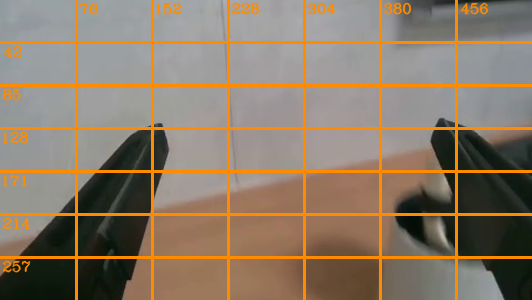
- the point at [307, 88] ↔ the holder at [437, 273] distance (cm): 53
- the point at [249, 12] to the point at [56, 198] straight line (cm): 54
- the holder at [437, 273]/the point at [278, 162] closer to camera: holder at [437, 273]
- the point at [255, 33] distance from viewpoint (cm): 74
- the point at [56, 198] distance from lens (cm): 75
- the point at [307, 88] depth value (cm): 84
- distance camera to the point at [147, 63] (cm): 69
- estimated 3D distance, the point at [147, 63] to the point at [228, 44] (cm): 16
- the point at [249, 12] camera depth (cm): 72
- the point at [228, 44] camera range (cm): 73
